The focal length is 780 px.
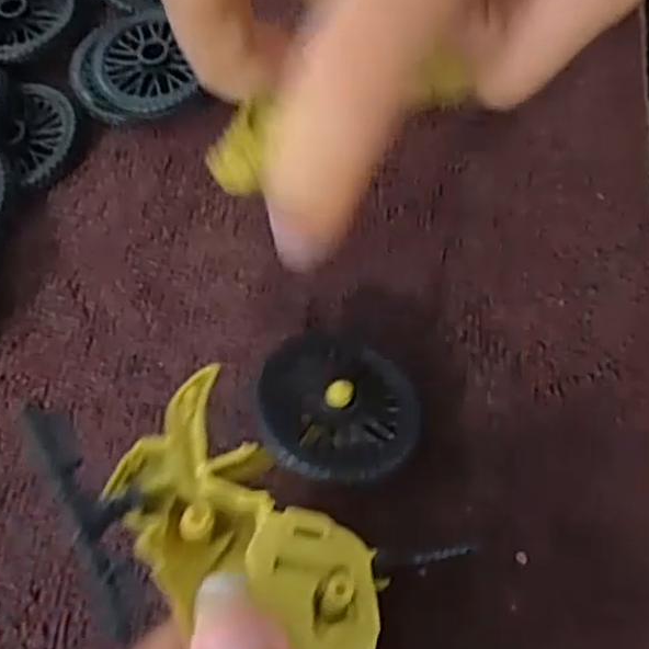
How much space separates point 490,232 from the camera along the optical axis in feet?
0.68

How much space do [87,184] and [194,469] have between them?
108 millimetres

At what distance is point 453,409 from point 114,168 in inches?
4.76

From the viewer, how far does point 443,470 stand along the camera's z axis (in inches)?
7.07

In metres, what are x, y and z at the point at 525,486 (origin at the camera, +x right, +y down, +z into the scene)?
(0.046, 0.037, 0.176)

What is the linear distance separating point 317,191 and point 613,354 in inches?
3.62

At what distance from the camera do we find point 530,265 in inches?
7.95

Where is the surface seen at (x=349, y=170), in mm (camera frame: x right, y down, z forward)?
(4, -26, 137)

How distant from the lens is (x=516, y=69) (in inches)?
6.43

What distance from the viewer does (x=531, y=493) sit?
17.5 centimetres

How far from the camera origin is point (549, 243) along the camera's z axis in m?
0.20

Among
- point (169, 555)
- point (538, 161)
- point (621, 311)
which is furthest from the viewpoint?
point (538, 161)

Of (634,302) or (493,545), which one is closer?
(493,545)

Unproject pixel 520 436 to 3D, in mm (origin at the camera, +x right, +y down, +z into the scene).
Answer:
(46, 27, 182)

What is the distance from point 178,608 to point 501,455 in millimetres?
82

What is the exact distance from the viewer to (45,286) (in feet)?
0.70

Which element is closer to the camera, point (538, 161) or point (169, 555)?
point (169, 555)

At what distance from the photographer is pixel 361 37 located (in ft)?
0.41

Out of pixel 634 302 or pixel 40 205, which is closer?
pixel 634 302

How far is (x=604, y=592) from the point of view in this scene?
16.6 centimetres

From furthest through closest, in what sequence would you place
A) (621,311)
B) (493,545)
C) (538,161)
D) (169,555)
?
(538,161) > (621,311) > (493,545) > (169,555)

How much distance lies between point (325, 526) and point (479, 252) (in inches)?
3.48

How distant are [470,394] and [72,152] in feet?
0.44
